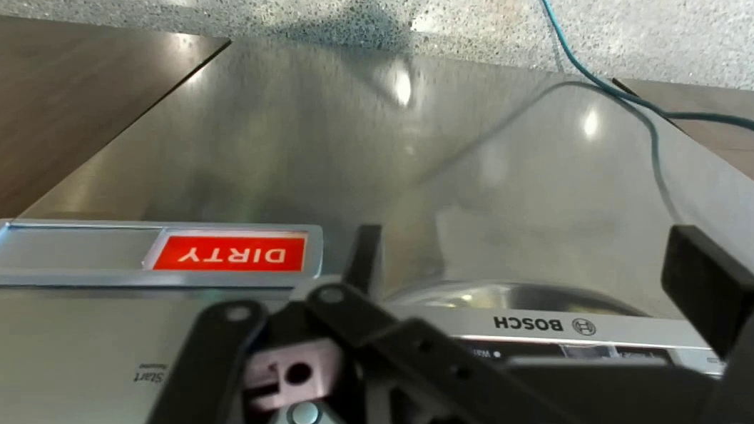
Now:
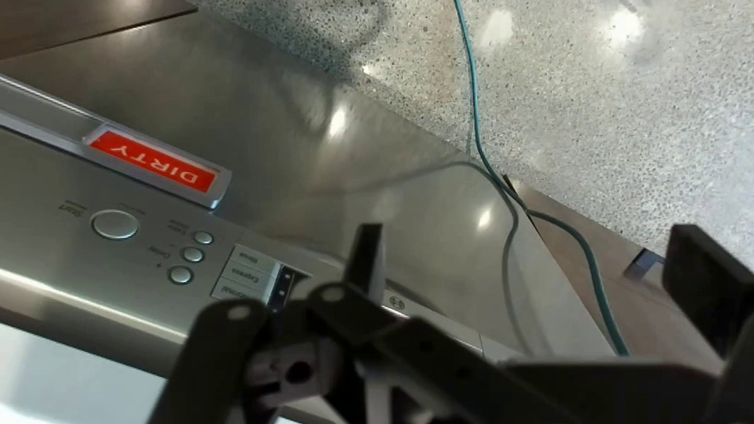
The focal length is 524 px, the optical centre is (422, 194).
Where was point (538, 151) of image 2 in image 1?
[641, 36]
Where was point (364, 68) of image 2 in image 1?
[416, 26]
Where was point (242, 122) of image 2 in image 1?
[313, 150]
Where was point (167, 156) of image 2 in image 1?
[244, 239]
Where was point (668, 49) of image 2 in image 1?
out of view
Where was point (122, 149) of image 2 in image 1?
[191, 254]
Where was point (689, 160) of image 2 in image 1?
out of view
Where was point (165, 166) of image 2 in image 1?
[245, 254]
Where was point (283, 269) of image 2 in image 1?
hidden
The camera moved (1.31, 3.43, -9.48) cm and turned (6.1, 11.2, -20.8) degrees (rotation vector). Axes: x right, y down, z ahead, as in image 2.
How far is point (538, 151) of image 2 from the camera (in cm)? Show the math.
Same point in image 1: (641, 36)
Lens distortion: small
Corrected for the turn = (641, 36) rotated by (-6.1, -11.2, 20.8) degrees = (556, 165)
Shift in x = 556 - 538 = 18 px
Pixels from centre = 556 - 422 = 134 px
Depth = (focal length * move right - pixels from centre * move ahead) / shift = (524 * 1.31 - 134 * (-9.48)) / 18 = (686.44 - (-1270.32)) / 18 = 1956.76 / 18 = 108.7 cm
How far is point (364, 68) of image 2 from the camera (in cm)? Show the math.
Same point in image 1: (416, 26)
Lens distortion: small
Corrected for the turn = (416, 26) rotated by (-6.1, -11.2, 20.8) degrees = (366, 74)
Shift in y = 74 - 68 = 6 px, too small to triangulate
Estimated depth ~ 99.4 cm
